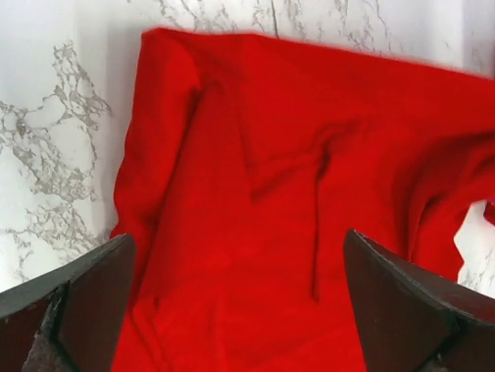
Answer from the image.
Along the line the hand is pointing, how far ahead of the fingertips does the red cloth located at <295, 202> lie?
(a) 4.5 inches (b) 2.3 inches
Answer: a
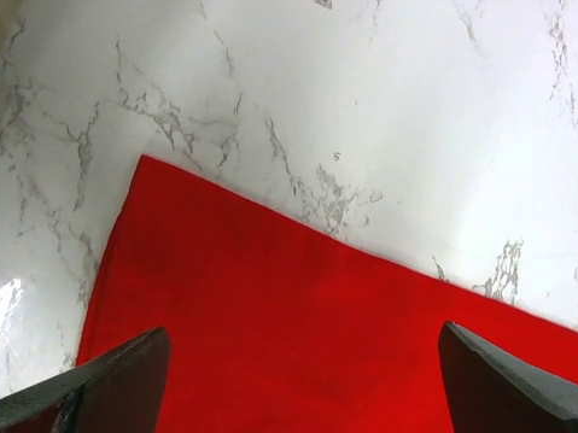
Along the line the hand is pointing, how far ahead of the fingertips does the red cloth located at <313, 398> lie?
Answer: 0.5 inches
